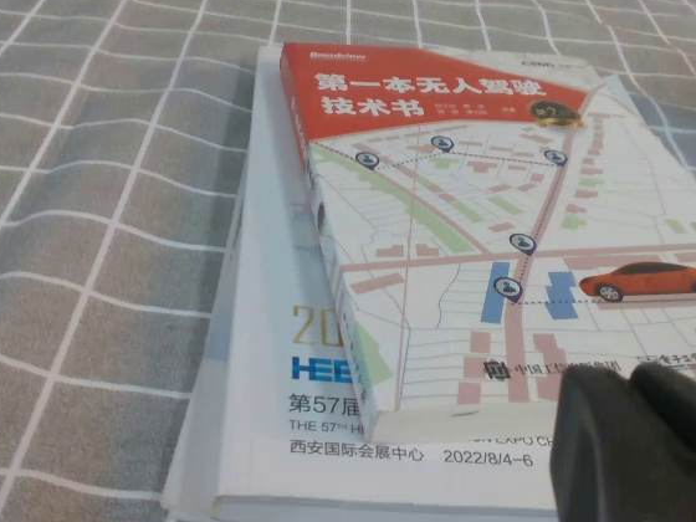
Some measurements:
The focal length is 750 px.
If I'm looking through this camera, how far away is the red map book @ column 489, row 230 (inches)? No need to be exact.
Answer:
Approximately 12in.
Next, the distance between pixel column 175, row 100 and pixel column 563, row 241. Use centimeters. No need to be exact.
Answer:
Around 21cm, point to point.
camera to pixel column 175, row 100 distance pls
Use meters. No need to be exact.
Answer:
It's about 0.40m away.
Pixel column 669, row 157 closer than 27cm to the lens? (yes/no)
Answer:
No.
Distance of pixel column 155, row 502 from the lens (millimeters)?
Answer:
226mm, roughly.
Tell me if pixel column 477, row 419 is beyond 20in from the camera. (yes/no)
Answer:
No.
